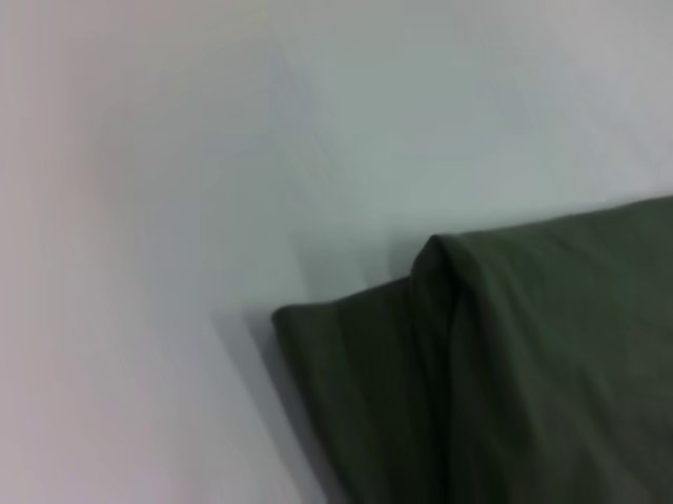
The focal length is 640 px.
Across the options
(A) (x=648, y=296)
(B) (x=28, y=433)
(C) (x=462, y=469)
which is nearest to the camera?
(B) (x=28, y=433)

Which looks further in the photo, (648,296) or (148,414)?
(648,296)

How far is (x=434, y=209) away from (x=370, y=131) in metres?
0.047

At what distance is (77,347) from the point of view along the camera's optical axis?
7.27 inches

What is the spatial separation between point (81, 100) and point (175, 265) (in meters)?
0.070

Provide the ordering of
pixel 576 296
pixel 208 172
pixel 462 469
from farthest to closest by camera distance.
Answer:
pixel 576 296, pixel 208 172, pixel 462 469

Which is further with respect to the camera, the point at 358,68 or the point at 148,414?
the point at 358,68

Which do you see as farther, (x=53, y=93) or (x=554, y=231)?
(x=554, y=231)

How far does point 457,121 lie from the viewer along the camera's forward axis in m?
0.339

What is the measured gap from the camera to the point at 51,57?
0.231 meters

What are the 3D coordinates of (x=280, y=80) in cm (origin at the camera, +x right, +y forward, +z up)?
(-2.2, 28.5, 7.8)

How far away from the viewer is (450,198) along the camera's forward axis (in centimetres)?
30.3

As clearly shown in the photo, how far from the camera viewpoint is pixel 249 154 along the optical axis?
254mm

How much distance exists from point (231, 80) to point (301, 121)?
34mm

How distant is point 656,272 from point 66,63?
287mm

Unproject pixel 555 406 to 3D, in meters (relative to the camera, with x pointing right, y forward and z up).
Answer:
(0.078, 0.224, -0.052)

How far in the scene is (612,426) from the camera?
243 millimetres

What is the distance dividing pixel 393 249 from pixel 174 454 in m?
0.125

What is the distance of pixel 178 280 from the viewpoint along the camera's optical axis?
0.692ft

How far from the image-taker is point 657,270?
0.328 meters

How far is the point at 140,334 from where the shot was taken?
7.70 inches

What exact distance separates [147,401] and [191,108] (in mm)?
119

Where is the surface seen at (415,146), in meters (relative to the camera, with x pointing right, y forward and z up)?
(0.041, 0.310, 0.053)
